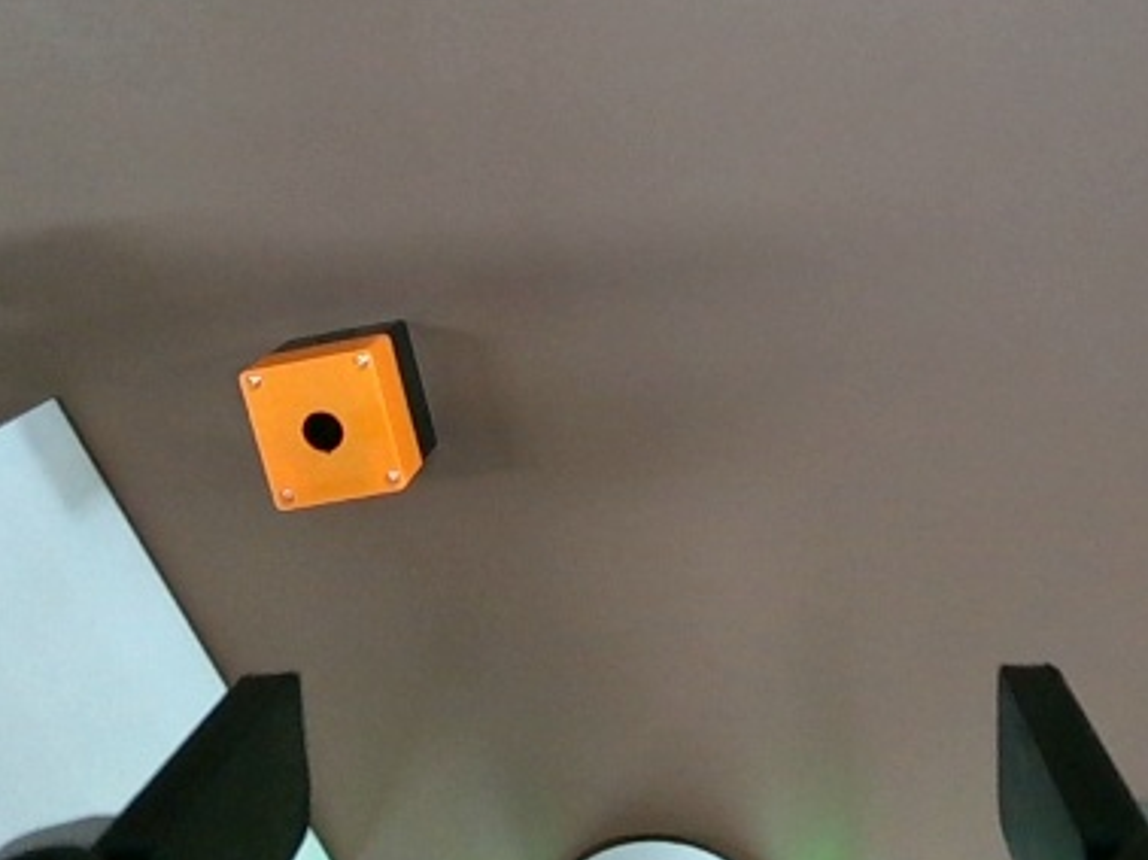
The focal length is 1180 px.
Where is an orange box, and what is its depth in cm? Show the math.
Location: (341, 423)
Edges: (319, 339), (359, 498)
Apparent size = √((359 - 319)² + (498 - 339)²) = 164 px
True size ≈ 8.6 cm
Distance = focal length · true size / apparent size = 1180 · 8.6 / 164 = 61.9 cm
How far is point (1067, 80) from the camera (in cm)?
61.8
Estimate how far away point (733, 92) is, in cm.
62.5
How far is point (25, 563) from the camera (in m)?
0.589
